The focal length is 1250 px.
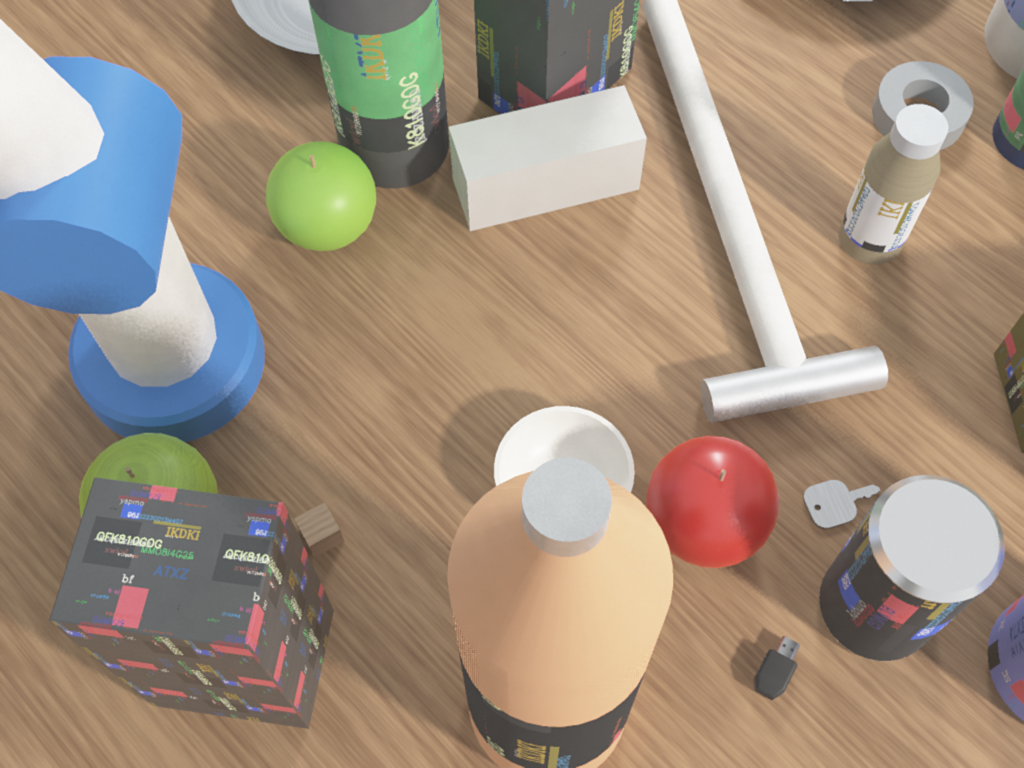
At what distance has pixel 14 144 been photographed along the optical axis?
0.547 m

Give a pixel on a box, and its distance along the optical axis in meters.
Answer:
(197, 601), 0.542 meters

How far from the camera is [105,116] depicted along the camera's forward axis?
593 millimetres

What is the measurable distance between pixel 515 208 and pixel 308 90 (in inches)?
7.28

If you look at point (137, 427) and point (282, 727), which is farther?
point (137, 427)

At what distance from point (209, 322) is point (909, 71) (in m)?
0.507

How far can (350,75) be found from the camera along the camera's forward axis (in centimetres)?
75.1

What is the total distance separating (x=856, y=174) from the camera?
2.797 feet

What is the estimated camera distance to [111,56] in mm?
903

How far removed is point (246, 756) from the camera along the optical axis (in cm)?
68.2

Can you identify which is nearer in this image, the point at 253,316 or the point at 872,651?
the point at 872,651

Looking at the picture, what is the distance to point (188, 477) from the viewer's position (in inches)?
27.19

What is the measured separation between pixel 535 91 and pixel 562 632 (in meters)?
0.466

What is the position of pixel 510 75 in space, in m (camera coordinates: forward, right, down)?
(0.829, -0.001, -0.205)

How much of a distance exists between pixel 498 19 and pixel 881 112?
0.275 m

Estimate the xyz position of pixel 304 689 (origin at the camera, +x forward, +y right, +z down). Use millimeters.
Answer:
(662, -110, 162)

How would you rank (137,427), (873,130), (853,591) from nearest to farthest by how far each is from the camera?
(853,591) → (137,427) → (873,130)

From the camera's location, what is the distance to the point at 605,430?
2.434 feet
